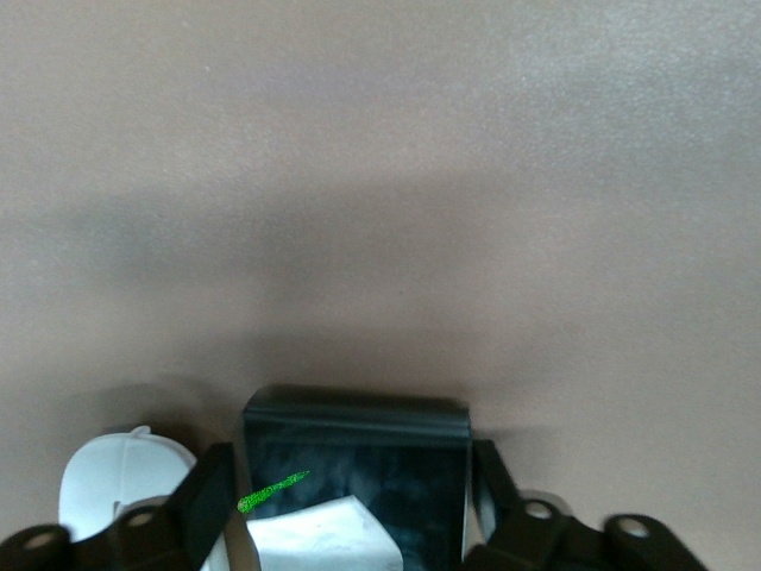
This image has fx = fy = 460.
Q: Say whether the black glossy phone seen at <358, 434> is less than 0.08 meters from the pincer tips. Return a boolean.
A: true
